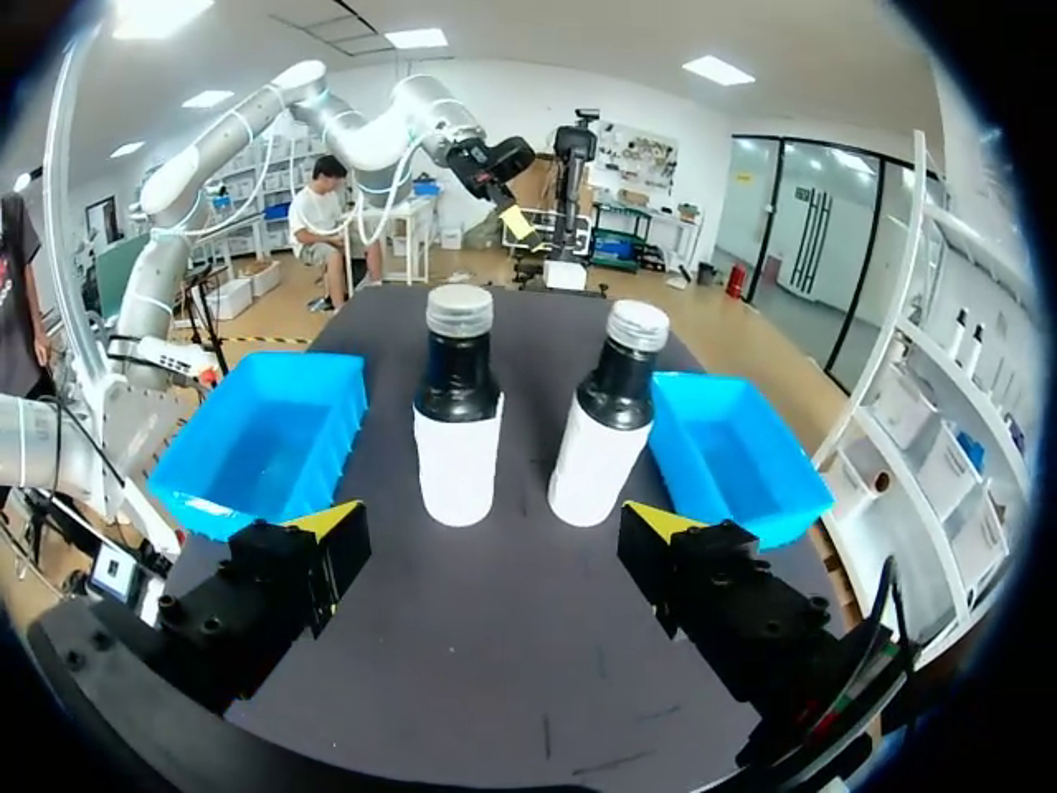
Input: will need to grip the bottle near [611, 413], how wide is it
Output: 2.3 inches
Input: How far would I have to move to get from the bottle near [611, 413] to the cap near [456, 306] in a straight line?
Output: 4.9 inches
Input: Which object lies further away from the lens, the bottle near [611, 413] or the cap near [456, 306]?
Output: The bottle
